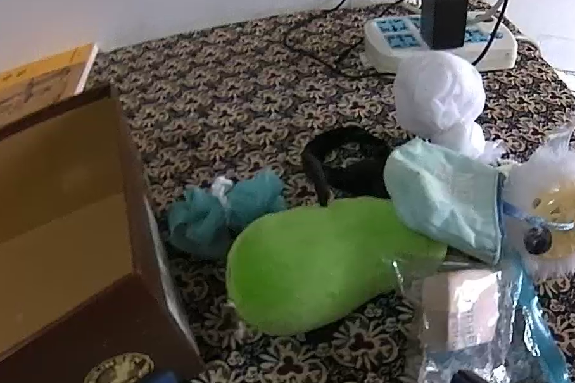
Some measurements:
Which direction, right or left, would a robot push the pale blue pouch to get it to the green plush? Answer: Left
Answer farther or closer: relative to the camera, which way must the power strip move to reach the green plush? Answer: Closer
Is the green plush too wide to fit in a gripper that opens to 37 mm? (Y/N) Answer: Y
In comparison with the green plush, is the power strip positioned left or right in the photo? Answer: Right
